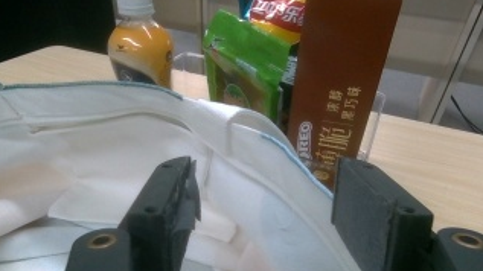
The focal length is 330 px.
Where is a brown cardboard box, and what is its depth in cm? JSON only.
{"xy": [352, 8], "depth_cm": 18.7}
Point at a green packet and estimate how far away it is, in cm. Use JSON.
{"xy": [246, 54], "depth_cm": 25.0}
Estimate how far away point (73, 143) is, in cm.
25.5
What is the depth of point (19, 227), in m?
0.272
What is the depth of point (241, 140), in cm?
16.4
